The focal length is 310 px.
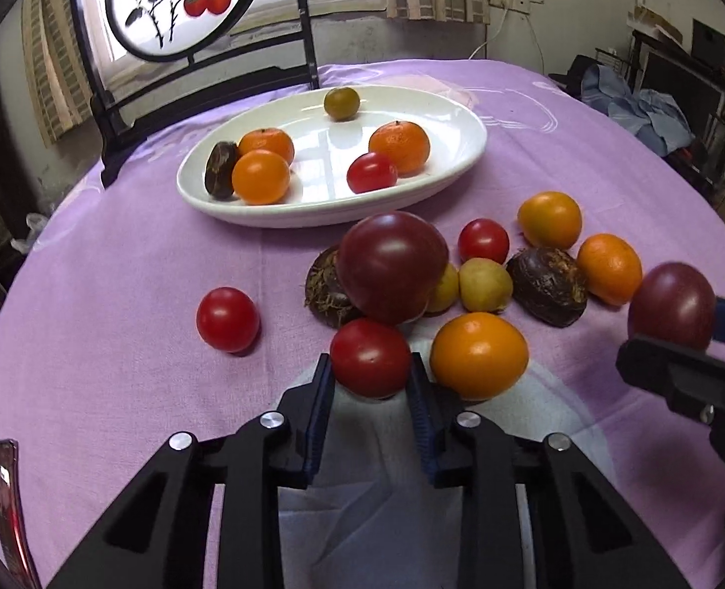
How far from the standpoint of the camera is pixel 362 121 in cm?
28.1

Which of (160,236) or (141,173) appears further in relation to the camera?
(141,173)

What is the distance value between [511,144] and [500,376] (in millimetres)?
243

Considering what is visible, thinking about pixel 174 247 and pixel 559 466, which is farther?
pixel 174 247

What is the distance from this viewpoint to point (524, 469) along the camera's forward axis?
0.062 m

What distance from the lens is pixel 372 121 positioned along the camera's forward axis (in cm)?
28.0

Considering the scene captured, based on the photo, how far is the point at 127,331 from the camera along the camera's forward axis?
152mm

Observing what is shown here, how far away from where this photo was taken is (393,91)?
0.284m

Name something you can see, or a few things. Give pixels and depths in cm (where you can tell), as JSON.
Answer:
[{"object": "lone tomato", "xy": [228, 319], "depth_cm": 12.5}, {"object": "big dark plum", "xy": [392, 266], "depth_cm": 9.8}, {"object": "purple-clothed desk", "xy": [102, 280]}, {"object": "orange", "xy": [478, 356], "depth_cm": 9.9}, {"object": "white oval plate", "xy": [426, 192], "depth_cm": 15.8}, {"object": "red tomato", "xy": [370, 357], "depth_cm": 10.6}]

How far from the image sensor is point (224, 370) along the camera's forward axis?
134mm

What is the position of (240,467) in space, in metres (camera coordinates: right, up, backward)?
(-0.029, -0.041, -0.060)

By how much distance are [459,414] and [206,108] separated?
490 millimetres

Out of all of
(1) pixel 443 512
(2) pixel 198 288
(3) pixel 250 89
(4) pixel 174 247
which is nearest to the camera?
(1) pixel 443 512

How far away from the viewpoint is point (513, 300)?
14.3 cm

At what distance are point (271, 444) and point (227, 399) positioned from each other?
66 mm

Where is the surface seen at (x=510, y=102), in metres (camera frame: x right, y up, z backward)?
(0.192, 0.250, -0.304)

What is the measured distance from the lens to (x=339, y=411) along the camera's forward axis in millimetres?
120

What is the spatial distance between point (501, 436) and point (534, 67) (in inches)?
55.48
